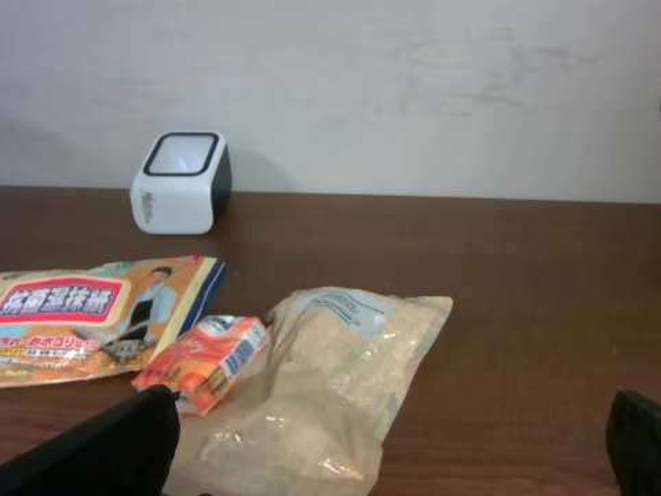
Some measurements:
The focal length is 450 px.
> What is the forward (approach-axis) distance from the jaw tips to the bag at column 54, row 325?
Roughly 19.9cm ahead of the tips.
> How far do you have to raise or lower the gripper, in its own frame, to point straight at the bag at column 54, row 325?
Shift 11.8cm down.
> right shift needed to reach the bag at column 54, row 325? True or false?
false
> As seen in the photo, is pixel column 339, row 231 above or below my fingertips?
In the photo, pixel column 339, row 231 is above the fingertips.
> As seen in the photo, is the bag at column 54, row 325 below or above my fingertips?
The bag at column 54, row 325 appears above the fingertips in the photo.
